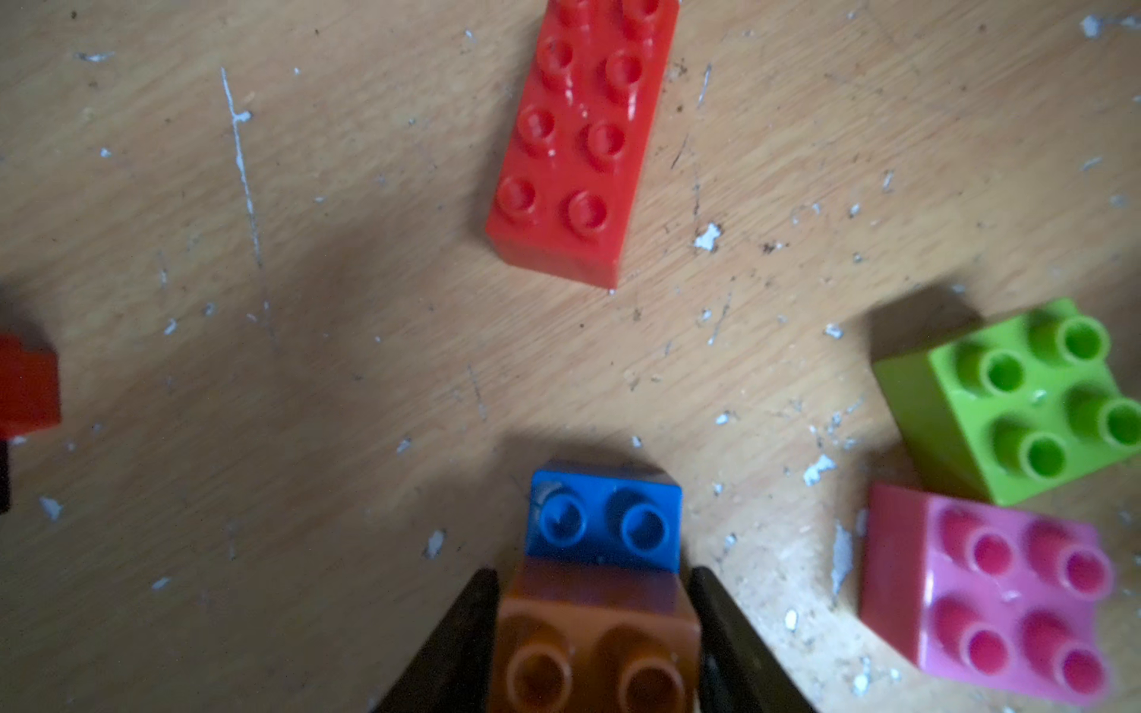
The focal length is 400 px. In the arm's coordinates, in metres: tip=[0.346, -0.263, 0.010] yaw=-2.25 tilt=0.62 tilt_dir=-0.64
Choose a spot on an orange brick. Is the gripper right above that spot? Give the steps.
Orange brick: pixel (595, 648)
Where the gripper would land: (583, 586)
Error right in the image ≈ 0.003 m
Error up in the image ≈ 0.001 m
Image right, in the arm's axes = (cos(yaw), sin(yaw)) = (cos(-2.25), sin(-2.25)) = (-0.628, -0.778)
Image up, in the arm's axes = (-sin(yaw), cos(yaw)) = (0.778, -0.628)
Move = error right * image right + error up * image up = 0.003 * (-0.628, -0.778) + 0.001 * (0.778, -0.628) = (-0.001, -0.003) m
New position = tip + move = (0.346, -0.263) + (-0.001, -0.003) = (0.345, -0.266) m
Length of the move = sqrt((-0.001)^2 + (-0.003)^2) = 0.003 m
Lined up (within 0.02 m)? 0.003 < 0.02, so yes
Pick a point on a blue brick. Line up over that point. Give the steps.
Blue brick: pixel (605, 526)
Where the gripper would land: (583, 586)
Error right in the image ≈ 0.005 m
Error up in the image ≈ 0.016 m
Image right, in the arm's axes = (cos(yaw), sin(yaw)) = (cos(-2.25), sin(-2.25)) = (-0.628, -0.778)
Image up, in the arm's axes = (-sin(yaw), cos(yaw)) = (0.778, -0.628)
Move = error right * image right + error up * image up = 0.005 * (-0.628, -0.778) + 0.016 * (0.778, -0.628) = (0.009, -0.014) m
New position = tip + move = (0.346, -0.263) + (0.009, -0.014) = (0.355, -0.277) m
Length of the move = sqrt(0.009^2 + (-0.014)^2) = 0.017 m
Lined up already (within 0.02 m)? 0.017 < 0.02, so yes
